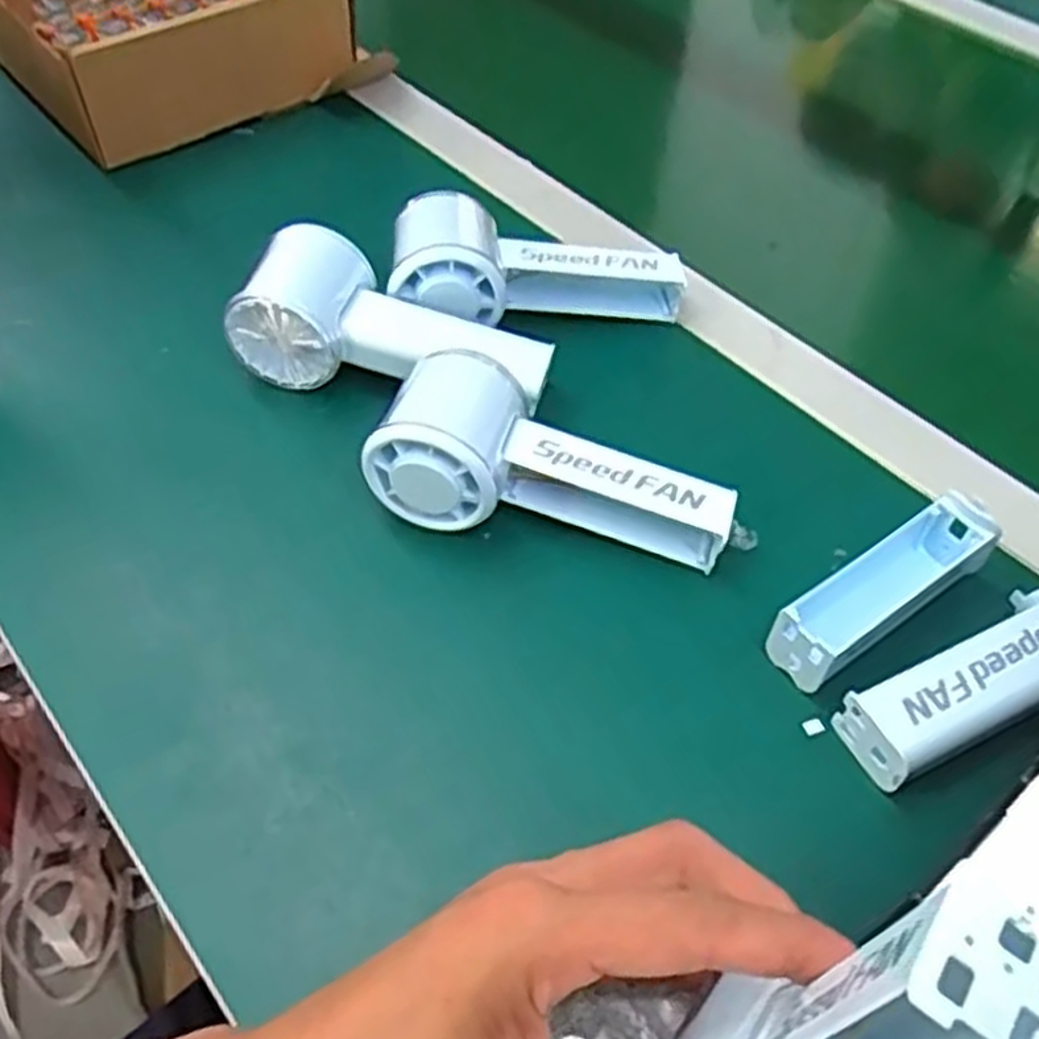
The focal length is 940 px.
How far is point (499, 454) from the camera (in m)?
0.378
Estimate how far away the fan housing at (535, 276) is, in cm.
49.4
